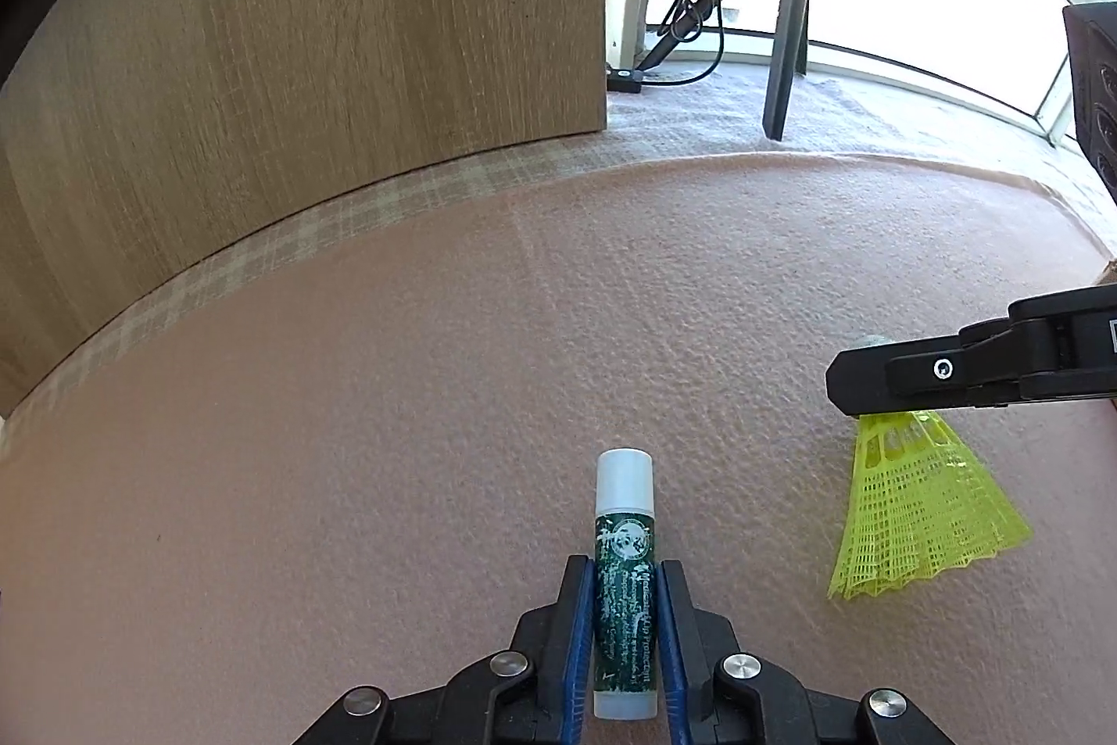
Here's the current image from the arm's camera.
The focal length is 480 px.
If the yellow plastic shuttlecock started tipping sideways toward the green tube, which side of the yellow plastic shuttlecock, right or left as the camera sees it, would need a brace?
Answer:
Left.
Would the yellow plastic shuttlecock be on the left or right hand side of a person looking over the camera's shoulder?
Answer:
Right.
